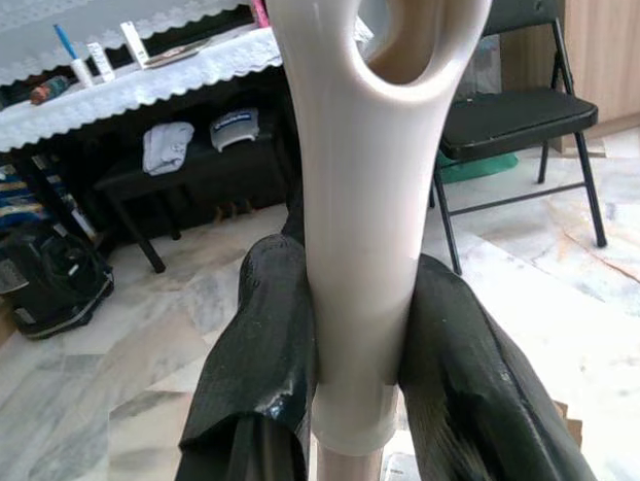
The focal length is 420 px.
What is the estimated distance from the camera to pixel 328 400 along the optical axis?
0.299 feet

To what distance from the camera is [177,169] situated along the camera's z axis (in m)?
1.358

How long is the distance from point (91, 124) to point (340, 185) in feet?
5.120

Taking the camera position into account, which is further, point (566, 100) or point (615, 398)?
point (566, 100)

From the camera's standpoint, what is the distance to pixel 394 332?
7.8cm

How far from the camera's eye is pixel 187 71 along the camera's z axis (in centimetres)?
129.1

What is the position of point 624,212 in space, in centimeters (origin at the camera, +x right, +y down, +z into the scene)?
(89.3, -8.2, 121.9)

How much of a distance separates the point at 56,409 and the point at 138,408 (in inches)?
11.16

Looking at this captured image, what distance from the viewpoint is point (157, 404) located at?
1105mm

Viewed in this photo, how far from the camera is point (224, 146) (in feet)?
4.376

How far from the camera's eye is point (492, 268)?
118.3cm

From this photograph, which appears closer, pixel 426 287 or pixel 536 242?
pixel 426 287

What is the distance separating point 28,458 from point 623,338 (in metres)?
1.456

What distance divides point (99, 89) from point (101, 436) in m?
1.015

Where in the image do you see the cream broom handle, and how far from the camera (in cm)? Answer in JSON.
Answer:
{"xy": [364, 200], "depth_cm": 6.3}

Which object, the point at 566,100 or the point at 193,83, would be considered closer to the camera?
the point at 566,100

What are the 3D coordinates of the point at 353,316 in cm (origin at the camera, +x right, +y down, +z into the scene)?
(0.6, 1.3, 7.4)

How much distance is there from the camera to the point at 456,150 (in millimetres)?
1010
